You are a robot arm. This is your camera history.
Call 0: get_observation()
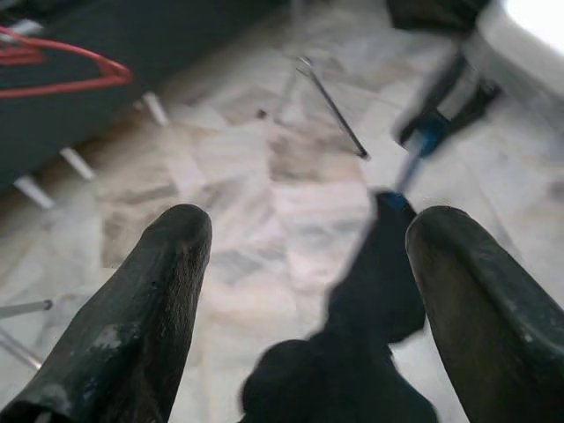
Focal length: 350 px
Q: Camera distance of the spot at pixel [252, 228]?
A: It's 101.9 cm away.
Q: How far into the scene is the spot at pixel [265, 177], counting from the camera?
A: 111.5 cm, roughly.
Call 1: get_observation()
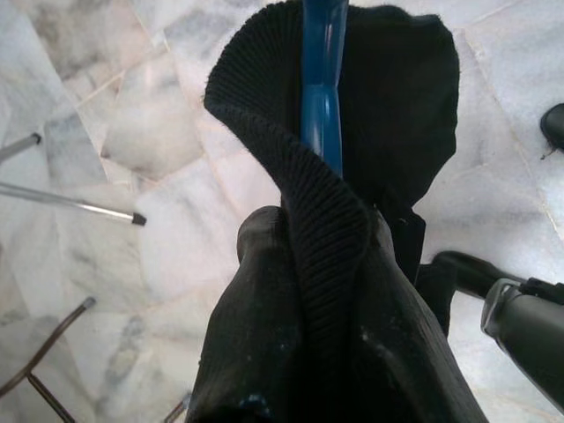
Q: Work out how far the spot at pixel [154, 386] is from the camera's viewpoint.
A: 89.0 cm.
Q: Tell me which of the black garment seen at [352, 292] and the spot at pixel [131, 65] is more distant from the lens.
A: The spot at pixel [131, 65], it's more distant.
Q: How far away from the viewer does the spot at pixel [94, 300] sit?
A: Roughly 91.4 cm from the viewpoint.
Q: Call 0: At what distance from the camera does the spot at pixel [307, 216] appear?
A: Estimated at 100.7 cm.
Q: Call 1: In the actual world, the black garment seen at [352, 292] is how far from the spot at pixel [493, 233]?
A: Around 62.6 cm.
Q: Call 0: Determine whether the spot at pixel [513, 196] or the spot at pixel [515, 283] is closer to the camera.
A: The spot at pixel [515, 283] sits closer.
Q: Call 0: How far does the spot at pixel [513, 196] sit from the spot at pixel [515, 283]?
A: I'd say 104.3 cm.
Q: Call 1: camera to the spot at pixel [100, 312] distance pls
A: I'd estimate 91.5 cm.
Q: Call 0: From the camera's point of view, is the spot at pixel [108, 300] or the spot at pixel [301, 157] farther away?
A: It would be the spot at pixel [301, 157].
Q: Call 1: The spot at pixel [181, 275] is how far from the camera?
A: About 82.1 cm from the camera.
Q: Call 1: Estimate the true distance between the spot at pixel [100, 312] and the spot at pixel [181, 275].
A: 28.3 cm or so.
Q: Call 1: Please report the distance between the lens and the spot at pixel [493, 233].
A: It's 58.3 cm away.
